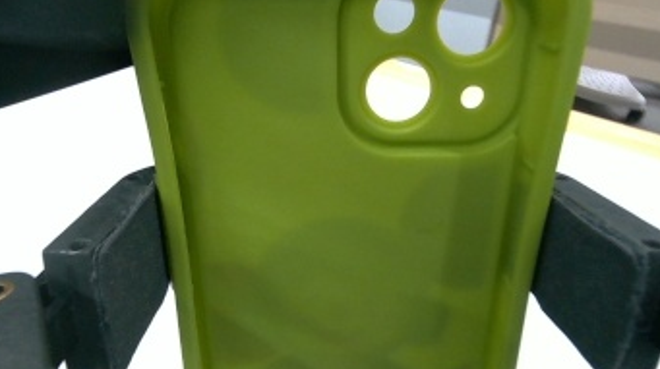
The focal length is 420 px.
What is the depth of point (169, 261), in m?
0.08
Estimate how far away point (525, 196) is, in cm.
7.6
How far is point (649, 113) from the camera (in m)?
1.64
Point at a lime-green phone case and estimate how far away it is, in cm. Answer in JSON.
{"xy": [355, 219], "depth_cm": 8.1}
